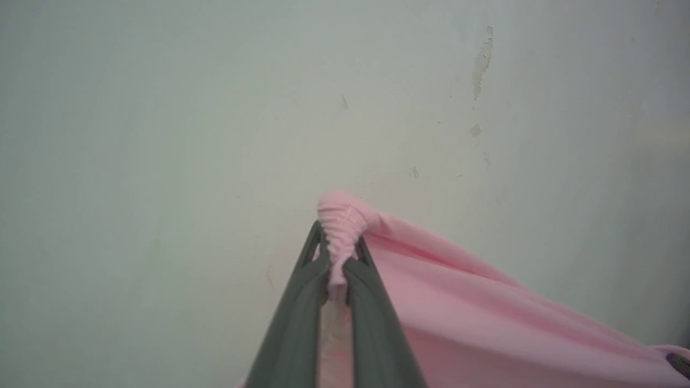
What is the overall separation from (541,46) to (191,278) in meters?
0.600

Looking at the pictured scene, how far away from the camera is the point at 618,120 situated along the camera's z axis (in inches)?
19.24

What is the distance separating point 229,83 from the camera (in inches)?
10.46

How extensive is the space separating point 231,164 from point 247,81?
8.7 centimetres

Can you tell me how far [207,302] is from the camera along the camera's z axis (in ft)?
0.993

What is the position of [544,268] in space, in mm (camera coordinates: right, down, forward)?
(297, 111, 397)

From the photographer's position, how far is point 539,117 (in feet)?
1.391

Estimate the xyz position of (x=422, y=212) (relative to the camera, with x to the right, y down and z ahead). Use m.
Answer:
(0.097, 0.023, 0.337)

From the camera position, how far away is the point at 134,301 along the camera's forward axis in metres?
0.286

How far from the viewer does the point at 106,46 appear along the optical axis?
237mm

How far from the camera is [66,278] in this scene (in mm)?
267

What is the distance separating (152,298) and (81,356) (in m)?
0.109

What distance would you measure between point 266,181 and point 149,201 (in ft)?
0.392

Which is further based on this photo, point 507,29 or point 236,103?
point 507,29

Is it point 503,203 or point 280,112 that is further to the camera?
point 503,203

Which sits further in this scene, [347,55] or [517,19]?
[517,19]

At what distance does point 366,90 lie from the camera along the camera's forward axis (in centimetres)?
29.9

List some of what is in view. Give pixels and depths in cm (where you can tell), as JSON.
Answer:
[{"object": "light-pink garment", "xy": [485, 318]}, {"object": "pale wall", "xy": [214, 107], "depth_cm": 26.7}]
